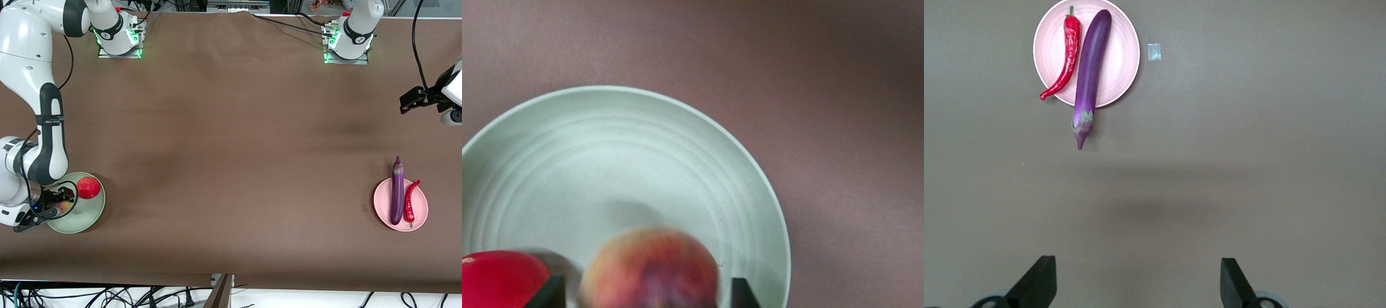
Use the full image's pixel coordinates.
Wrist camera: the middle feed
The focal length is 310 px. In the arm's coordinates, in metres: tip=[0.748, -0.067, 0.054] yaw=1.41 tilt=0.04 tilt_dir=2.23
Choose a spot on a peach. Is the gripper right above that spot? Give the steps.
Peach: pixel (650, 297)
Going straight down, the gripper lands at: (650, 286)
Gap right in the picture: about 0.000 m
Gap up in the picture: about 0.010 m, after correcting for the viewing angle (in raw pixels, the point is below the landing spot)
Picture right, in the arm's axes = (cos(yaw), sin(yaw)) = (cos(1.41), sin(1.41)) = (0.160, 0.987)
Picture up, in the arm's axes = (-sin(yaw), cos(yaw)) = (-0.987, 0.160)
Move = gap right * picture right + gap up * picture up = 0.000 * (0.160, 0.987) + 0.010 * (-0.987, 0.160) = (-0.010, 0.002) m
Goal = tip + move = (0.748, -0.067) + (-0.010, 0.002) = (0.738, -0.065) m
Distance to move = sqrt((-0.010)^2 + 0.002^2) = 0.010 m
Lined up (within 0.02 m)? 0.010 < 0.02, so yes
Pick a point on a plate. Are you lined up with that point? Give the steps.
Plate: pixel (612, 165)
Going straight down, the gripper lands at: (650, 286)
Gap right in the picture: about -0.025 m
Gap up in the picture: about 0.062 m
Picture right, in the arm's axes = (cos(yaw), sin(yaw)) = (cos(1.41), sin(1.41)) = (0.160, 0.987)
Picture up, in the arm's axes = (-sin(yaw), cos(yaw)) = (-0.987, 0.160)
Move = gap right * picture right + gap up * picture up = -0.025 * (0.160, 0.987) + 0.062 * (-0.987, 0.160) = (-0.065, -0.015) m
Goal = tip + move = (0.748, -0.067) + (-0.065, -0.015) = (0.683, -0.082) m
Distance to move = sqrt((-0.065)^2 + (-0.015)^2) = 0.067 m
Lined up (within 0.02 m)? 0.067 >= 0.02, so no
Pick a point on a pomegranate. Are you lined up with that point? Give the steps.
Pomegranate: pixel (476, 292)
Going straight down, the gripper lands at: (650, 286)
Gap right in the picture: about -0.083 m
Gap up in the picture: about 0.005 m
Picture right, in the arm's axes = (cos(yaw), sin(yaw)) = (cos(1.41), sin(1.41)) = (0.160, 0.987)
Picture up, in the arm's axes = (-sin(yaw), cos(yaw)) = (-0.987, 0.160)
Move = gap right * picture right + gap up * picture up = -0.083 * (0.160, 0.987) + 0.005 * (-0.987, 0.160) = (-0.018, -0.081) m
Goal = tip + move = (0.748, -0.067) + (-0.018, -0.081) = (0.730, -0.148) m
Distance to move = sqrt((-0.018)^2 + (-0.081)^2) = 0.083 m
Lined up (within 0.02 m)? 0.083 >= 0.02, so no
